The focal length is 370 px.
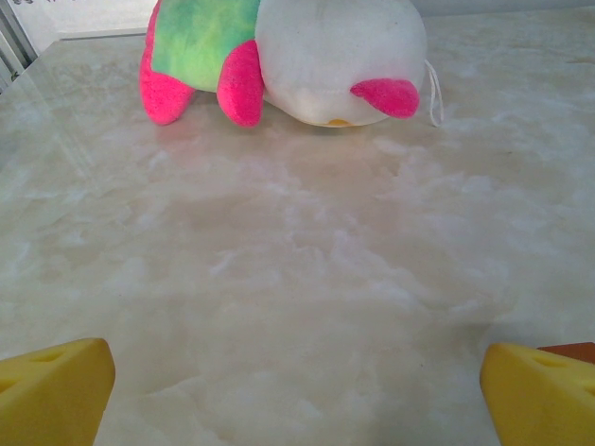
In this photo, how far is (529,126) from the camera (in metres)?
0.255

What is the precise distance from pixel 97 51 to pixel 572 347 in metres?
0.453

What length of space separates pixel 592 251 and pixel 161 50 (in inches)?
10.77

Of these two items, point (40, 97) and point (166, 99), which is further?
point (40, 97)

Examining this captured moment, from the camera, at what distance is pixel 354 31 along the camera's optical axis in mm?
202

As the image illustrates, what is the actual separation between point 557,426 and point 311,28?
0.204 m

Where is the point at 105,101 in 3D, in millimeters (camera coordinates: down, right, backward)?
(-103, -163, -311)

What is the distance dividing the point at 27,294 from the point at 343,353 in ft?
0.528

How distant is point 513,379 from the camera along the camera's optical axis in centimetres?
8.2

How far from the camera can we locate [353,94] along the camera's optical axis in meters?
0.202

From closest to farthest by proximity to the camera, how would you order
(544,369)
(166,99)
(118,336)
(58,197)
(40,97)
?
(544,369) < (118,336) < (58,197) < (166,99) < (40,97)

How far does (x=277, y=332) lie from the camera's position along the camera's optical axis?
0.542 ft

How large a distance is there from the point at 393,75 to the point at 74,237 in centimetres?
20.3

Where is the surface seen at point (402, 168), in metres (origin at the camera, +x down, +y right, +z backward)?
(-0.034, 0.065, -0.233)

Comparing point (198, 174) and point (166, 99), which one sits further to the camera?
point (166, 99)

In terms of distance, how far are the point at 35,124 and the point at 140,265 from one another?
0.633ft

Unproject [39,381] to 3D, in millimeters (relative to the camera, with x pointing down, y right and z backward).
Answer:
(30, -49, -69)

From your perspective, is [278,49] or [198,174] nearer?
[278,49]

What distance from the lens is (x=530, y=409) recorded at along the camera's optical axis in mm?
77

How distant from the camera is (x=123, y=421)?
144 mm

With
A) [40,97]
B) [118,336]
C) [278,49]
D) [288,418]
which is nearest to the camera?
[288,418]

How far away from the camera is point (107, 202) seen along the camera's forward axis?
0.748ft

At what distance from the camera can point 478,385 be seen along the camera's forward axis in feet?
0.479
